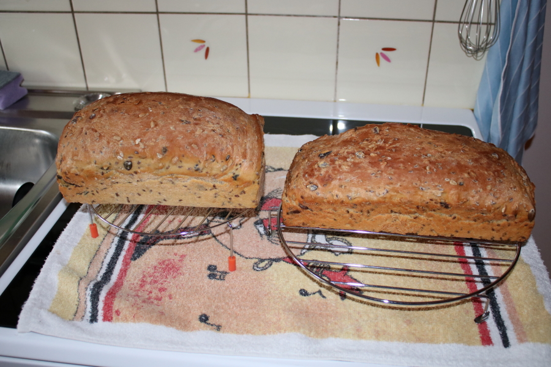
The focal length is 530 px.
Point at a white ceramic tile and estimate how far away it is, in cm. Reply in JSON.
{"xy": [389, 71], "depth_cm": 87.6}
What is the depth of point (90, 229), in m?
0.68
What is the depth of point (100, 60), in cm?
90.5
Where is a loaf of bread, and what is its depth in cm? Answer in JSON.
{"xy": [408, 186], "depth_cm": 59.4}
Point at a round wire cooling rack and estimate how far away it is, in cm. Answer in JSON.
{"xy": [401, 264], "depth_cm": 65.3}
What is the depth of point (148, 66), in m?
0.91
